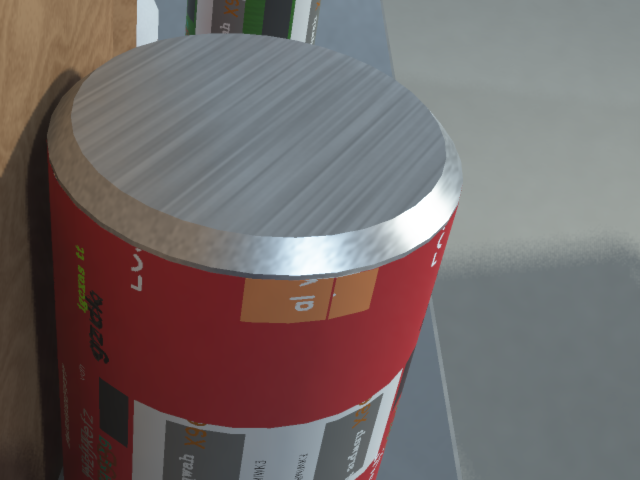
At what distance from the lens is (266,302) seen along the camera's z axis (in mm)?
138

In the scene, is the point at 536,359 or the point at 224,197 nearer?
the point at 224,197

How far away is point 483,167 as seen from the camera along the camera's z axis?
1.963m

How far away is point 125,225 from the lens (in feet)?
0.448

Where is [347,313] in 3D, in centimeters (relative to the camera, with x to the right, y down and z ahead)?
(0.4, 1.2, 14.4)

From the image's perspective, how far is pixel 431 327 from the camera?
0.287 metres

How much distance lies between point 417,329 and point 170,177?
5.7 cm

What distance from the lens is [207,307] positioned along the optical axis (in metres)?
0.139

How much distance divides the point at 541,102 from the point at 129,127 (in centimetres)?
218.7

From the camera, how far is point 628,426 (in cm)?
143.0

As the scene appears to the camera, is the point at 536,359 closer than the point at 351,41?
No

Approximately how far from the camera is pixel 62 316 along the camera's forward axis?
0.543 feet

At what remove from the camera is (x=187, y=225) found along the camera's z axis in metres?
0.135

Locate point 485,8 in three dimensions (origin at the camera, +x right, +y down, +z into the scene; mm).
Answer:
(484, -676, 2640)

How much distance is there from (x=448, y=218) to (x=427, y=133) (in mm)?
20

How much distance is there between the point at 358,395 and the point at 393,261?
0.104ft

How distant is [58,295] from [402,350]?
64 millimetres

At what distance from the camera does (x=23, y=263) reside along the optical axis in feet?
0.540

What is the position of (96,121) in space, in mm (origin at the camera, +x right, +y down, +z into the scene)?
(-38, -20, 152)

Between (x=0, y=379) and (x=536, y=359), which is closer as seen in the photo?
(x=0, y=379)

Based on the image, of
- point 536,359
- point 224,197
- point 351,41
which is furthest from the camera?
point 536,359

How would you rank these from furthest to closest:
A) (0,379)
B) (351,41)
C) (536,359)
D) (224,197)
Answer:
(536,359), (351,41), (0,379), (224,197)

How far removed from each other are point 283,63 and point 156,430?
74mm
